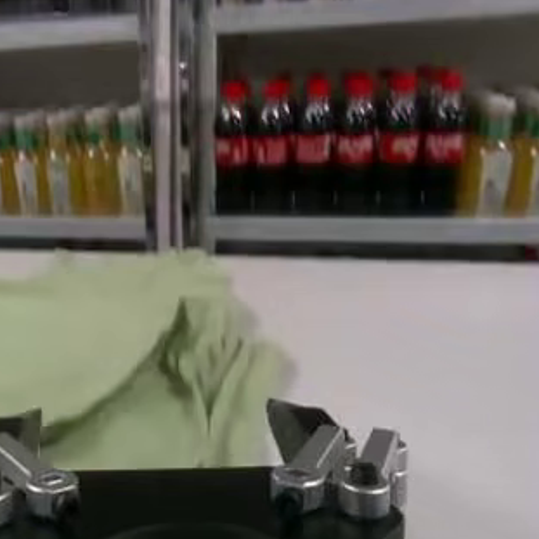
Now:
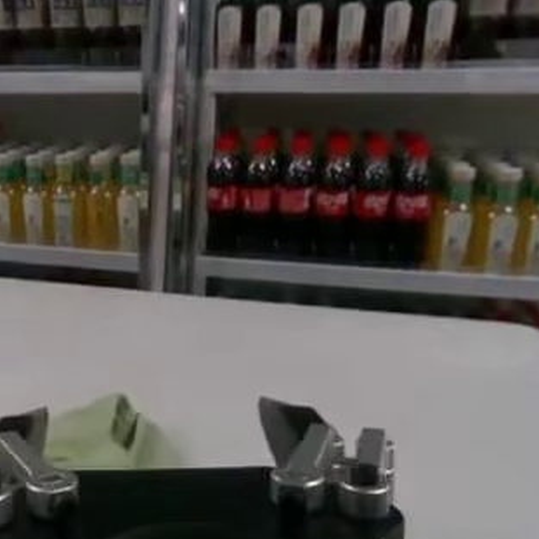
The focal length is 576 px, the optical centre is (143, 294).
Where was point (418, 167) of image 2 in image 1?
[450, 102]
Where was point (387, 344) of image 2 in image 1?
[455, 302]
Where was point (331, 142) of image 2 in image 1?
[349, 83]
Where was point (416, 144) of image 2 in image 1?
[447, 77]
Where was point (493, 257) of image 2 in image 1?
[536, 199]
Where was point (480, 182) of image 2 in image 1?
[520, 116]
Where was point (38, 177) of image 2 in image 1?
[30, 142]
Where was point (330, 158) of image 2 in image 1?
[350, 100]
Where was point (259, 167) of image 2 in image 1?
[272, 114]
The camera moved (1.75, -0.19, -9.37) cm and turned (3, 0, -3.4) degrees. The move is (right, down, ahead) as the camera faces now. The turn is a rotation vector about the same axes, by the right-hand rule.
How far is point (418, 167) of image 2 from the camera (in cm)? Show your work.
Match in image 1: (450, 102)
Lens distortion: small
With the camera's turn undone = (450, 102) rotated by (-3, 0, 3.4) degrees = (455, 153)
Parallax in x = 455 - 418 = 37 px
Pixels from centre = 455 - 143 = 312 px
Depth = (focal length * move right - pixels from centre * move ahead) / parallax = (576 * 1.75 - 312 * (-9.37)) / 37 = (1008 - (-2923.44)) / 37 = 3931.44 / 37 = 106.3 cm
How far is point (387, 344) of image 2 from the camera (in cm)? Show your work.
Match in image 1: (455, 302)
Lens distortion: small
With the camera's turn undone = (455, 302) rotated by (-3, 0, 3.4) degrees = (454, 351)
Parallax in x = 454 - 387 = 67 px
Pixels from centre = 454 - 143 = 311 px
Depth = (focal length * move right - pixels from centre * move ahead) / parallax = (576 * 1.75 - 311 * (-9.37)) / 67 = (1008 - (-2914.07)) / 67 = 3922.07 / 67 = 58.5 cm
